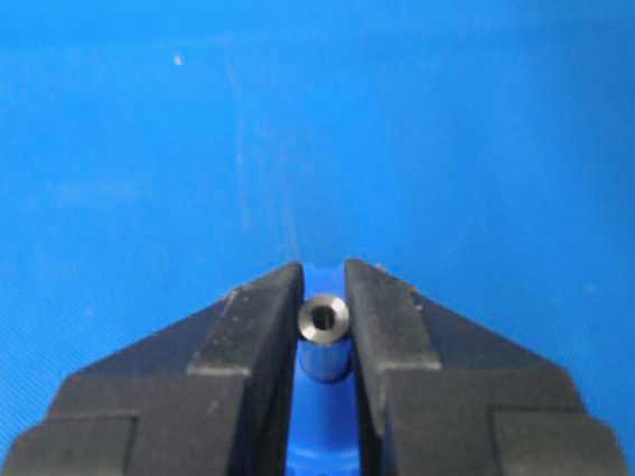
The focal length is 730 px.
How far away does the spot at pixel 552,78 sit from the point where this was shot? -> Roughly 27.8 cm.
Assess if the spot at pixel 335,6 is at a larger distance from the camera than the spot at pixel 589,230. -> Yes.
Estimate depth: the spot at pixel 304,242. -> Roughly 23.9 cm.
Quick check: how far is the spot at pixel 589,230 from the spot at pixel 25,35? -> Roughly 21.7 cm.
Less than 10 cm between the lens and the spot at pixel 25,35? -> No.
